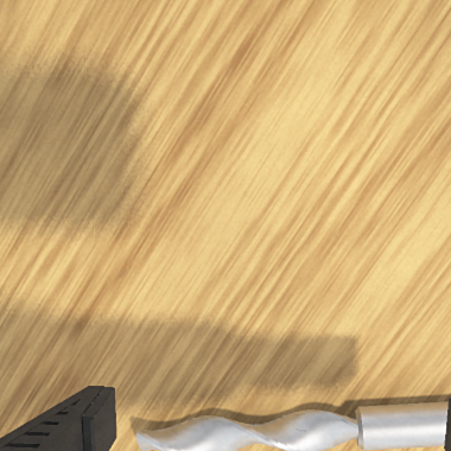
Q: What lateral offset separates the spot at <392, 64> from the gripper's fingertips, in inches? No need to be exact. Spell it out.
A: Right one inch
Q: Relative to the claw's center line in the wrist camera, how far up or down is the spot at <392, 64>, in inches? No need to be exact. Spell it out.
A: Up three inches
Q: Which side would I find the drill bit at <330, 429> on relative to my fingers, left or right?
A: Right
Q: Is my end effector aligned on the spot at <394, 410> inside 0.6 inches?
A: No
